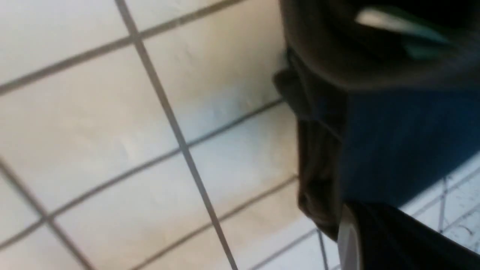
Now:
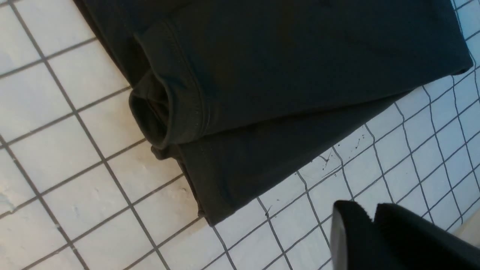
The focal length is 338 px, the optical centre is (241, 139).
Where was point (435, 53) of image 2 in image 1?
out of view
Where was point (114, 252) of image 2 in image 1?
out of view
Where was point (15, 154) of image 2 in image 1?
out of view
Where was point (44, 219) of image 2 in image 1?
out of view
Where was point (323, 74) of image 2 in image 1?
out of view
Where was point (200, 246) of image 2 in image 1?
out of view
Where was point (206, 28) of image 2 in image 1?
out of view
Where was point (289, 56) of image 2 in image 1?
out of view
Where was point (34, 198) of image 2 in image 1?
out of view
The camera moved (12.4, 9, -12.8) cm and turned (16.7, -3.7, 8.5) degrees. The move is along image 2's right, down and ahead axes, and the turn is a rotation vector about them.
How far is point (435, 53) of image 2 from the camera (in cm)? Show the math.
In image 1: out of view, so can't triangulate
Depth by eye ≈ 32.4 cm
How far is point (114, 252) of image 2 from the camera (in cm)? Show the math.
In image 1: out of view, so can't triangulate
Depth by eye ≈ 25.7 cm
